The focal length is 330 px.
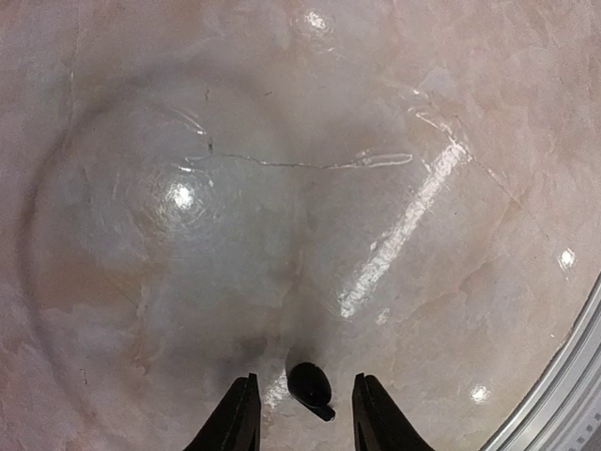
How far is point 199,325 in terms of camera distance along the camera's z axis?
11.5 cm

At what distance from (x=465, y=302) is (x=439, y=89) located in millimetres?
87

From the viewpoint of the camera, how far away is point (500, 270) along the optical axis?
0.13m

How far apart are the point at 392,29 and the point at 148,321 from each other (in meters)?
0.15

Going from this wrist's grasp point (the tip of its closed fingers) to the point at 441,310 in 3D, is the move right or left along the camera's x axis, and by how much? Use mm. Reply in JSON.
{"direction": "right", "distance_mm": 56}

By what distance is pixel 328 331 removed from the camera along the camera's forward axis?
0.395 ft

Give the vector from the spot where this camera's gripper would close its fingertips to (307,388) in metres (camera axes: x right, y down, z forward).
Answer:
(0.001, 0.010, 0.020)

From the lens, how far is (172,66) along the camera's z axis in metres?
0.10

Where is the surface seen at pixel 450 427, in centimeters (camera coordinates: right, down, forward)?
(7.5, 10.1, 13.4)

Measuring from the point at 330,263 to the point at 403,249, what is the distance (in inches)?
1.12

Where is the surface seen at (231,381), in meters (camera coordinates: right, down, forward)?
(-0.027, 0.061, 0.119)

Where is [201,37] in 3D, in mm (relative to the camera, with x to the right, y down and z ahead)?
(-36, -69, 104)

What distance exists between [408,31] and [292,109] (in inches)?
2.31

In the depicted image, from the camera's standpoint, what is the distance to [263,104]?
10.9 cm

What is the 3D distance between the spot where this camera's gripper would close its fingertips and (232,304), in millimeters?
40

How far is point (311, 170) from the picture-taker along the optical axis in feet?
0.37

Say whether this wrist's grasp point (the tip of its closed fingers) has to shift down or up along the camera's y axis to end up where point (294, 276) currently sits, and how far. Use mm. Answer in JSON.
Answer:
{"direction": "up", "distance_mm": 33}

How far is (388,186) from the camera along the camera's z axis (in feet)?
0.38

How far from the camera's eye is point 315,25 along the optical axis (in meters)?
0.11

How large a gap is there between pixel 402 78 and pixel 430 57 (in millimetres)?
17

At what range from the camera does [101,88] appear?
0.10m

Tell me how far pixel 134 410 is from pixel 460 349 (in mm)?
145
